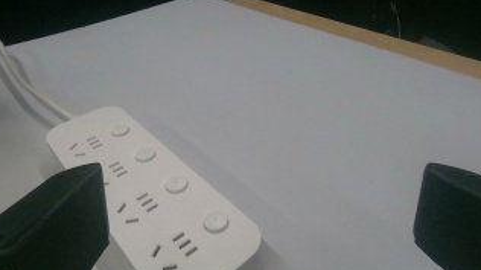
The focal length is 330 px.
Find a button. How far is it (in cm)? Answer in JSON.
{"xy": [215, 221], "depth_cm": 19.4}
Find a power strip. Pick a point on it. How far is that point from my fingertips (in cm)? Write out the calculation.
Where the fingertips would meet: at (251, 173), depth ≈ 11.2 cm
Power strip: at (186, 238), depth ≈ 18.8 cm
Ahead = object depth - fingertip depth = 18.8 - 11.2 = 7.6 cm
Right of the fingertips ≈ -3.1 cm
Down from the fingertips ≈ 4.2 cm
Straight-line distance = sqrt(ahead^2 + right^2 + down^2) = sqrt(7.6^2 + (-3.1)^2 + 4.2^2) = 9.2 cm
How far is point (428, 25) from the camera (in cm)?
191.7
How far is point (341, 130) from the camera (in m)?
0.309
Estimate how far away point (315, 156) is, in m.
0.283
